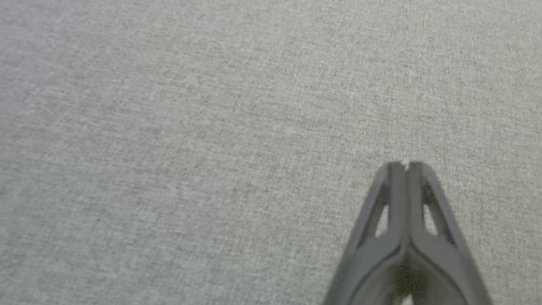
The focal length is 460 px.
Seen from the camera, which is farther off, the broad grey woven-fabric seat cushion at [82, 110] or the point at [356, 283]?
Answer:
The broad grey woven-fabric seat cushion at [82, 110] is the more distant one.
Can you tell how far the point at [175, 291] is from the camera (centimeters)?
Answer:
The camera is 15.5 cm from the point at [175, 291].
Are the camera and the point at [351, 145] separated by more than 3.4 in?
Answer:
yep
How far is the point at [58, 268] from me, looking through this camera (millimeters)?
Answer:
It's 161 mm away.
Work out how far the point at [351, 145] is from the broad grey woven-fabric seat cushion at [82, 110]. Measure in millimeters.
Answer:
I'd say 103 mm.
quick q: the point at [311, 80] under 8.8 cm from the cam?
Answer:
nope
